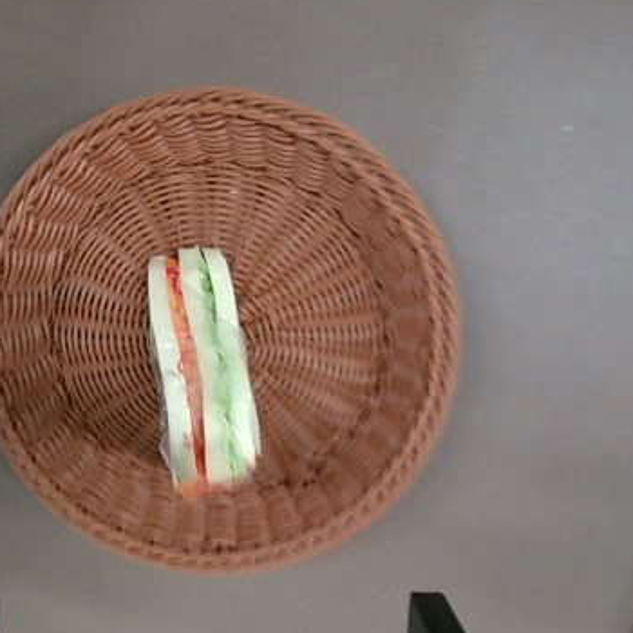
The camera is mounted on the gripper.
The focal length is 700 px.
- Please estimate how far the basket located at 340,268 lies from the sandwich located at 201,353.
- 11.4 centimetres
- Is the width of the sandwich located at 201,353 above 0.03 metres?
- Yes
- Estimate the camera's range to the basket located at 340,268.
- 44.9 centimetres
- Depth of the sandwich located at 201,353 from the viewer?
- 39.7 centimetres
